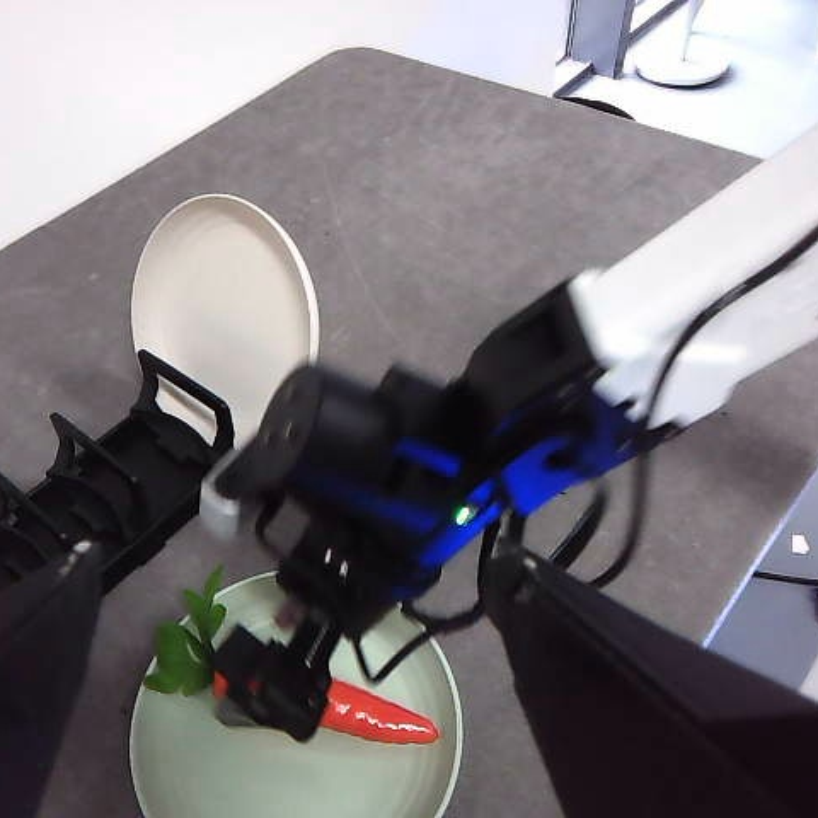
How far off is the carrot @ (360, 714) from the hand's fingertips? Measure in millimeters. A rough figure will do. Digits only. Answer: 372
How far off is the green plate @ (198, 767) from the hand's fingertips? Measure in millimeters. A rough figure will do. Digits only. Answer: 393
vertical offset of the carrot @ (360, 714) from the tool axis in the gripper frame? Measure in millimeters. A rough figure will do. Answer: down by 264
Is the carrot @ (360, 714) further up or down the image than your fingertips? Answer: down
